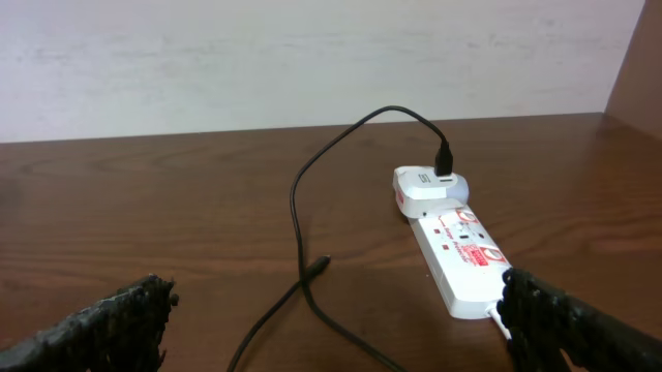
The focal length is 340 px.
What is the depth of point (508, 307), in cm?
9.3
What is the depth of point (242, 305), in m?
0.292
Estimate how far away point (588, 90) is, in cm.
60.3
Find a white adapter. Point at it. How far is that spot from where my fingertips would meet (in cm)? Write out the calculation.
Where the fingertips would meet: at (327, 307), depth: about 9.5 cm
White adapter: at (468, 262), depth: about 28.8 cm
Ahead = object depth - fingertip depth = 28.8 - 9.5 = 19.3 cm
Right of the fingertips: about 12.1 cm
Down from the fingertips: about 3.3 cm
Total distance = sqrt(ahead^2 + right^2 + down^2) = sqrt(19.3^2 + 12.1^2 + 3.3^2) = 23.0 cm
